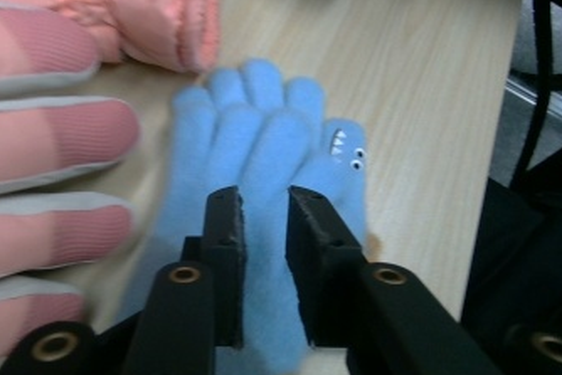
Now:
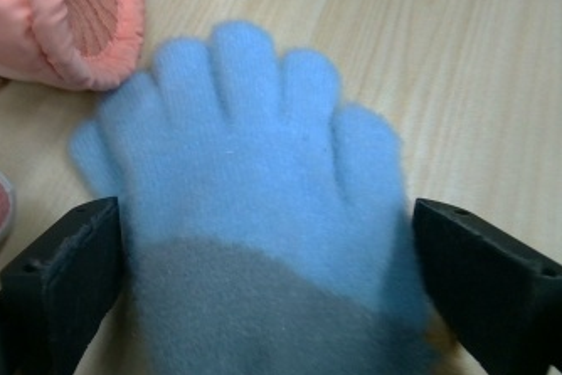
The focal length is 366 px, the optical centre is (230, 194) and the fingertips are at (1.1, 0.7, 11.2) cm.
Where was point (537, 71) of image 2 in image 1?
[468, 100]
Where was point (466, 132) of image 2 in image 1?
[418, 132]
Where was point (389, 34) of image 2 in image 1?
[374, 63]
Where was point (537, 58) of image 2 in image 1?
[469, 91]
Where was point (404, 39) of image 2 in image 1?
[384, 68]
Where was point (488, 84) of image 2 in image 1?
[436, 104]
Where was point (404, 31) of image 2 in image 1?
[384, 62]
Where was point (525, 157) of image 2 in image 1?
[454, 153]
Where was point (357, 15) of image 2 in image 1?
[354, 48]
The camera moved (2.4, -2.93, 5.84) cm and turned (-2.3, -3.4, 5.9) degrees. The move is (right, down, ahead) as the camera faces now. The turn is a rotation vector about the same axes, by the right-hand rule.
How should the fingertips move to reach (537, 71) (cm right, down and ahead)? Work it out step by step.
Same point in image 1: (468, 100)
Lens distortion: small
With the camera's turn undone = (468, 100) rotated by (2.3, 3.4, -5.9) degrees = (491, 53)
Disparity in x = 491 - 537 = -46 px
Pixels from centre = 491 - 230 = 261 px
Depth = (focal length * move right - pixels from centre * move ahead) / disparity = (366 * 2.4 - 261 * 5.84) / (-46) = (878.4 - 1524.24) / (-46) = -645.84 / (-46) = 14.0 cm
Right of the camera ≈ 11.9 cm
Down from the camera ≈ -4.8 cm
From the fingertips = (right, down, depth) - fingertips = (11.9, -4.8, 14.0) - (1.1, 0.7, 11.2) = (10.8, -5.5, 2.8) cm
Would the fingertips close on that exact spot? no
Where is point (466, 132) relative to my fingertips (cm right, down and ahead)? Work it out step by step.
Same point in image 1: (418, 132)
Lens distortion: small
With the camera's turn undone = (418, 132) rotated by (2.3, 3.4, -5.9) degrees = (440, 93)
Disparity in y = 93 - 132 = -39 px
Pixels from centre = 93 - 194 = -101 px
Depth = (focal length * move down - pixels from centre * move ahead) / disparity = (366 * (-2.93) - (-101) * 5.84) / (-39) = (-1072.38 - (-589.84)) / (-39) = -482.54 / (-39) = 12.4 cm
Right of the camera = (x - centre x) * depth / focal length = (466 - 230) * 12.4 / 366 = 8.0 cm
Down from the camera = (y - centre y) * depth / focal length = (132 - 194) * 12.4 / 366 = -2.1 cm
From the fingertips = (right, down, depth) - fingertips = (8.0, -2.1, 12.4) - (1.1, 0.7, 11.2) = (6.9, -2.8, 1.2) cm
Would the fingertips close on that exact spot? no
